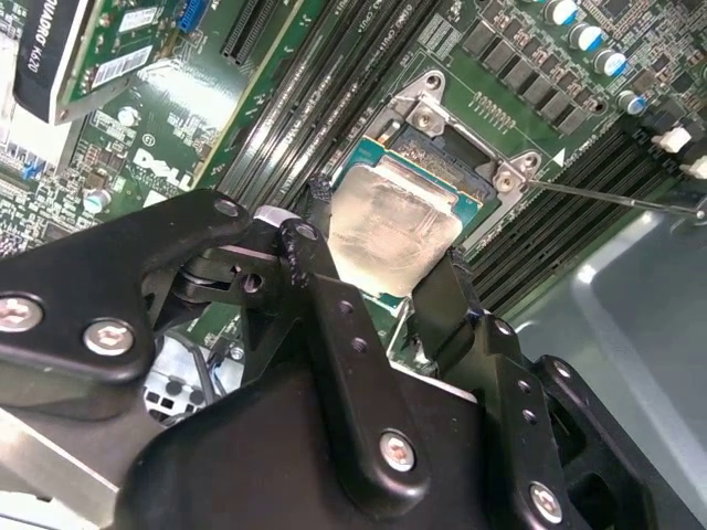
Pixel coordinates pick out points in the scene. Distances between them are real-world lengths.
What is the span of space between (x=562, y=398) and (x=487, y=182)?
112 mm

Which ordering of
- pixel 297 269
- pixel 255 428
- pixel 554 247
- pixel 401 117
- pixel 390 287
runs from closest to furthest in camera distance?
1. pixel 255 428
2. pixel 297 269
3. pixel 390 287
4. pixel 401 117
5. pixel 554 247

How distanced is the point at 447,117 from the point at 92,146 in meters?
0.150

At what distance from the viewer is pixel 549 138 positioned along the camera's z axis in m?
0.182

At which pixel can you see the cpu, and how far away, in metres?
[392, 232], 0.143 metres

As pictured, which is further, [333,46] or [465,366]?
[333,46]

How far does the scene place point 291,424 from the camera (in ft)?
0.214

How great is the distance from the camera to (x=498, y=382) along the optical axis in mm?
92

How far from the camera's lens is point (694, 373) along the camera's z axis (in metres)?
0.157

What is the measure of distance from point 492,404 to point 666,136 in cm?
14.4

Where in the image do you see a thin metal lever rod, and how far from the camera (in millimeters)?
(619,199), 194 millimeters

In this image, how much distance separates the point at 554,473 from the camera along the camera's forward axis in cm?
7.4

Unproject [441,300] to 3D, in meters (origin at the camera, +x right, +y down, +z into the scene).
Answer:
(0.029, 0.012, 0.140)

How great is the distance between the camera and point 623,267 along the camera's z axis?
8.06 inches

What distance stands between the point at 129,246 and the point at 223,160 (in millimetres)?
101

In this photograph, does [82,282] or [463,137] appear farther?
[463,137]

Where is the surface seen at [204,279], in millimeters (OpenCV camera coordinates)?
(-34, 4, 100)

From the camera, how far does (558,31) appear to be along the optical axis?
0.520 ft

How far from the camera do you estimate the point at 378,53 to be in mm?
163
